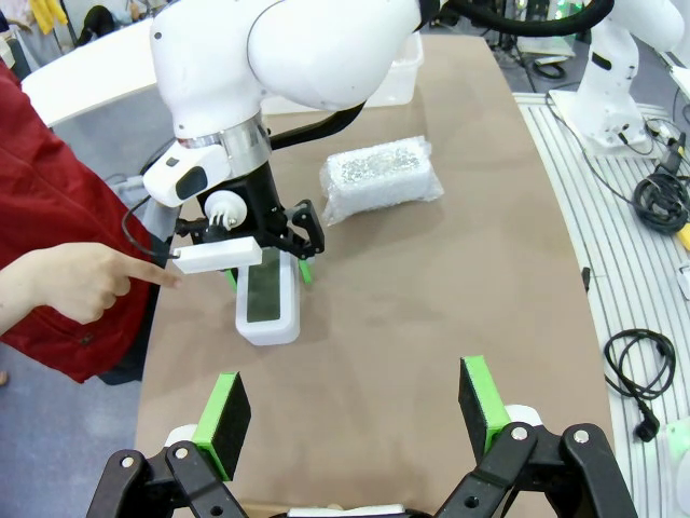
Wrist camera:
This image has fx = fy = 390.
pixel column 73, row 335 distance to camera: 56.2 centimeters
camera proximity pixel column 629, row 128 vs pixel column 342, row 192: Pixel column 342, row 192
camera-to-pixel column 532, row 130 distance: 79.9 centimeters
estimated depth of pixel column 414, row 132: 63.3 centimeters
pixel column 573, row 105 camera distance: 77.6 centimeters
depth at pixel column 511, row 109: 64.5 centimeters
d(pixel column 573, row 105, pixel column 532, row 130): 13.7 centimeters
